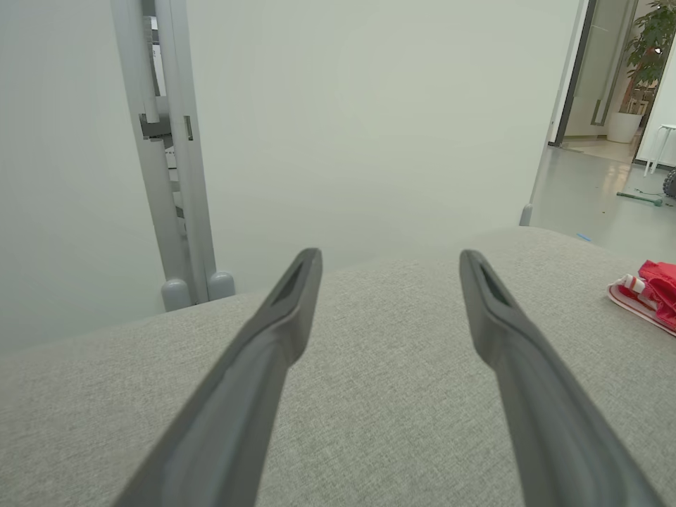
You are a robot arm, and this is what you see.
| depth reading for the grey post at (x=157, y=179) | 55.2 cm |
| further back: the surface at (x=38, y=91) or the surface at (x=402, y=484) | The surface at (x=38, y=91) |
| farther from viewpoint the surface at (x=313, y=180) vs the surface at (x=522, y=120) | The surface at (x=522, y=120) |
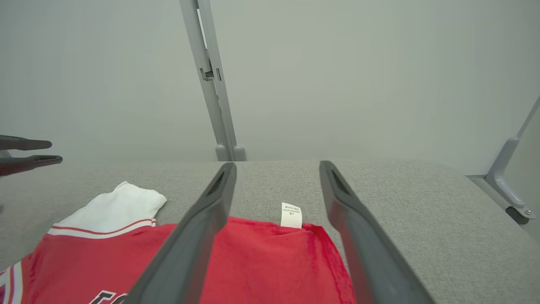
| depth reading for the grey post at (x=210, y=84) | 65.6 cm |
| further back: the plain pale wall at (x=337, y=84) or the surface at (x=476, y=213) | The plain pale wall at (x=337, y=84) |
| farther from viewpoint the surface at (x=106, y=254) vs the surface at (x=140, y=209) | The surface at (x=140, y=209) |
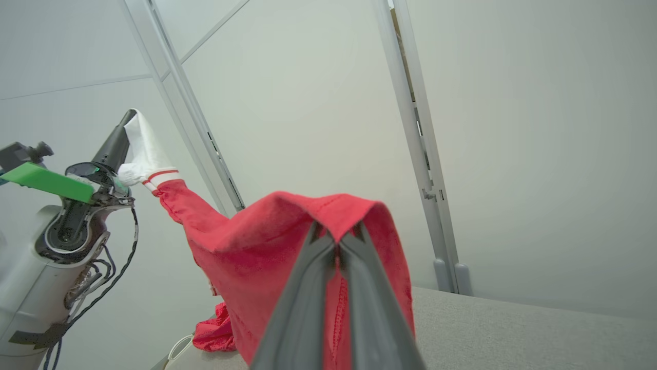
| depth reading for the surface at (x=571, y=25) | 47.0 cm |
| further back: the surface at (x=312, y=92) or the surface at (x=549, y=197) | The surface at (x=312, y=92) |
| farther from viewpoint the surface at (x=335, y=84) vs the surface at (x=193, y=151) | The surface at (x=193, y=151) |
